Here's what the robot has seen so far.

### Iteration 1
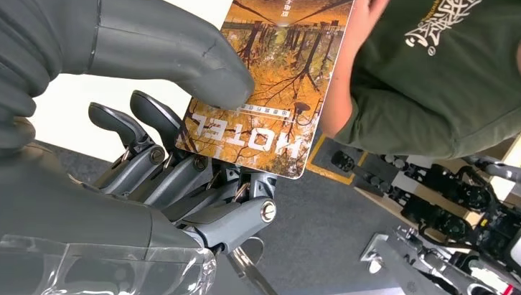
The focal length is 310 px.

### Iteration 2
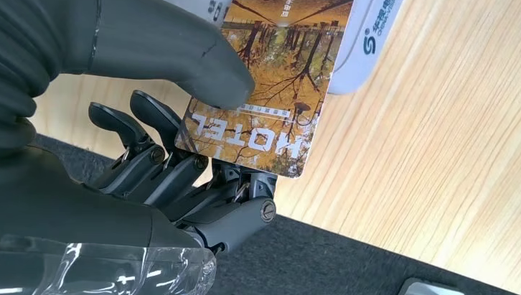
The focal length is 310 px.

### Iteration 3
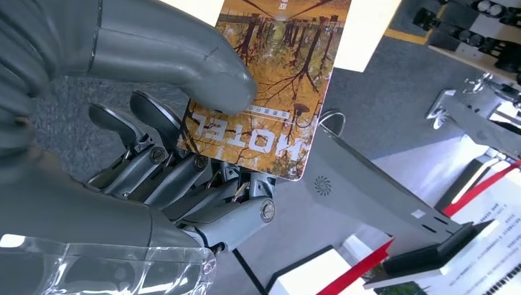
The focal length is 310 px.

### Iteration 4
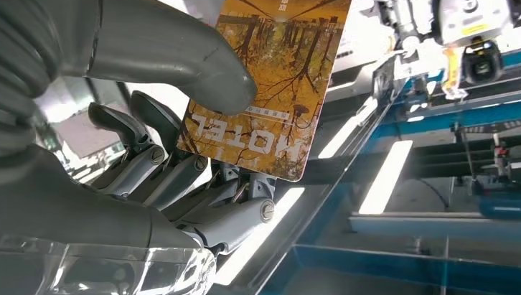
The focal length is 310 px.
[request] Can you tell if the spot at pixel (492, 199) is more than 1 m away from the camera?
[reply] yes
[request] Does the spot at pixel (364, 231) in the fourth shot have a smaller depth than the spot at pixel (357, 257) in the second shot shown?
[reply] no
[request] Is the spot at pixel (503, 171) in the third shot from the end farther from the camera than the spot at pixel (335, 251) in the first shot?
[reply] no
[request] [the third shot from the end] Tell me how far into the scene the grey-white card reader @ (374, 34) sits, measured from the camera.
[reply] about 0.19 m
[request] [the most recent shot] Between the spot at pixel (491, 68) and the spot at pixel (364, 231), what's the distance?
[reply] about 1.46 m
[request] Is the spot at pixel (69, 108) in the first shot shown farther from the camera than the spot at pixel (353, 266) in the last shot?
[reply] no
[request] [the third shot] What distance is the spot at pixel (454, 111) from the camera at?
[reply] about 3.13 m
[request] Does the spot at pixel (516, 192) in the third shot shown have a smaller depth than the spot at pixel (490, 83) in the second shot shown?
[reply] no
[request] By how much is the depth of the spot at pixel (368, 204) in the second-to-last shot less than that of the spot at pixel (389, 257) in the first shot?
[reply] 1.87 m
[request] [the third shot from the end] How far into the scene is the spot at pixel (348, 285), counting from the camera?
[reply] about 1.12 m
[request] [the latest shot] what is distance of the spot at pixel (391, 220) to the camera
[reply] about 2.34 m
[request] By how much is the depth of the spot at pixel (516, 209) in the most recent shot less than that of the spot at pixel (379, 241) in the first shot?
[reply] 1.44 m
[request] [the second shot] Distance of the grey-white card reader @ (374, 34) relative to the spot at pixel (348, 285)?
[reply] about 1.12 m
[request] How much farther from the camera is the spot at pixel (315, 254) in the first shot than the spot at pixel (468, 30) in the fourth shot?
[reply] 1.05 m
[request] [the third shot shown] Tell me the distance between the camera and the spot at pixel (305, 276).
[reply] about 3.39 m
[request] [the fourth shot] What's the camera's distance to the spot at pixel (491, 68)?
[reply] about 1.73 m
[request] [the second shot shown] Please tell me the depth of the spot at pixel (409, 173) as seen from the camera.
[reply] about 0.23 m
